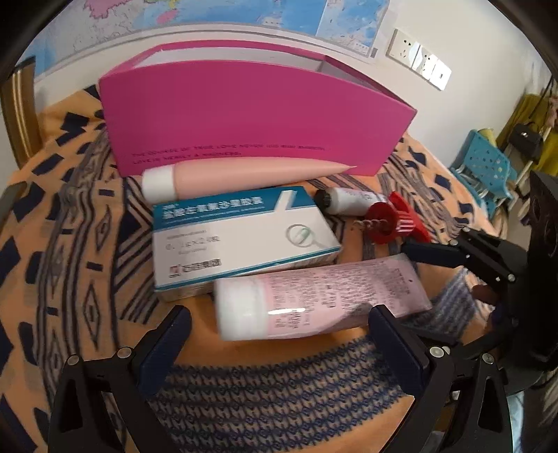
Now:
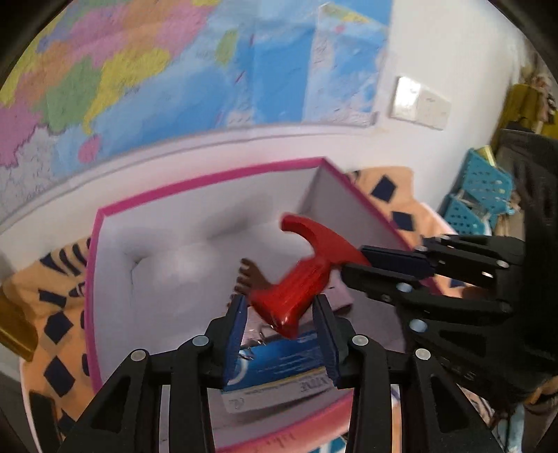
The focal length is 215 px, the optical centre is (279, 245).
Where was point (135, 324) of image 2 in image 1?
hidden
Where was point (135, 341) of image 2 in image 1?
hidden
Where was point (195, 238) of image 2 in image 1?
hidden
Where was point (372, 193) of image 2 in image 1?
hidden
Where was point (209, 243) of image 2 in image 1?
hidden
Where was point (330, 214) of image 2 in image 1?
hidden
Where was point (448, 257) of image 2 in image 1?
on the gripper
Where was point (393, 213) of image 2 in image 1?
hidden
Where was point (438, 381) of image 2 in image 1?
on the gripper
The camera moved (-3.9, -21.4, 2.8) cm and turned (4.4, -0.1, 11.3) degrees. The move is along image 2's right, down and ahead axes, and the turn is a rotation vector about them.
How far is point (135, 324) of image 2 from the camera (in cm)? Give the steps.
In image 1: hidden, so can't triangulate
Depth ~ 20.0 cm
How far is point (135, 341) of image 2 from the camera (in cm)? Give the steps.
In image 1: hidden, so can't triangulate
Depth ~ 18.3 cm
